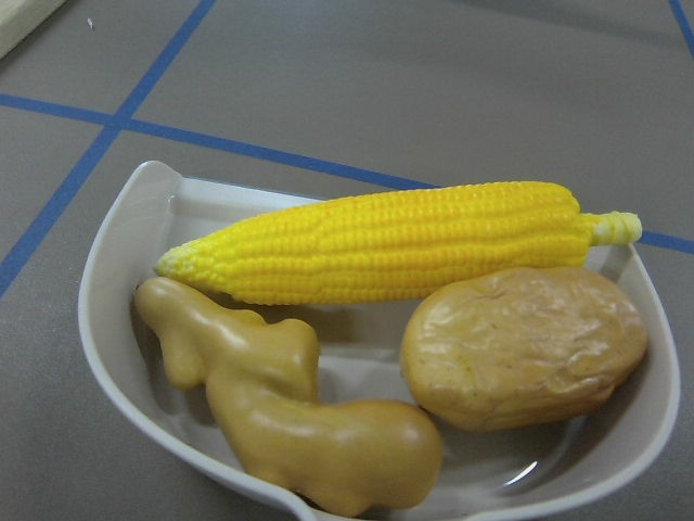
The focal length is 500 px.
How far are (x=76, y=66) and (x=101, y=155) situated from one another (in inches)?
3.46

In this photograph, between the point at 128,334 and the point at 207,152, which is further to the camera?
the point at 207,152

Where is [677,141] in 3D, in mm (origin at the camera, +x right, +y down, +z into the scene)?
(226, -84, 344)

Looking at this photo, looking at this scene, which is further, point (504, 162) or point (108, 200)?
point (504, 162)

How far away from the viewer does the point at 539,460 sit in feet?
0.671

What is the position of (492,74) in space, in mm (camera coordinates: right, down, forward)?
(106, -138, 367)

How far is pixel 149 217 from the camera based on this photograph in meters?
0.247

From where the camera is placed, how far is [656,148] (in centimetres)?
33.8

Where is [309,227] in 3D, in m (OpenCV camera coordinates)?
(-0.015, -0.015, 0.204)

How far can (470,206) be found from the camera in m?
0.205

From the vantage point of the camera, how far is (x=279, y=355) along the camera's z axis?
0.178 meters

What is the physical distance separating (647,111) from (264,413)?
1.146ft

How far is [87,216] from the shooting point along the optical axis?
25.4 cm

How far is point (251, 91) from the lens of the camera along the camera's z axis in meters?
0.326

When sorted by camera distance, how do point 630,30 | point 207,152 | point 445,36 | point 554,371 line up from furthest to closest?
1. point 630,30
2. point 445,36
3. point 207,152
4. point 554,371

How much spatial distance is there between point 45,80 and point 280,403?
0.269 m

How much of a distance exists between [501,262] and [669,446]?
4.37 inches

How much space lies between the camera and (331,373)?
0.712 ft

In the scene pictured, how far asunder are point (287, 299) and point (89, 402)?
0.289 ft

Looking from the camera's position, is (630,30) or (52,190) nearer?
(52,190)

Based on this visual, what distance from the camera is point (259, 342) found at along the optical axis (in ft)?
0.594

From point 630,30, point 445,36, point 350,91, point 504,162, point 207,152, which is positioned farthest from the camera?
point 630,30

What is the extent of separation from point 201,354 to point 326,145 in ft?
0.529
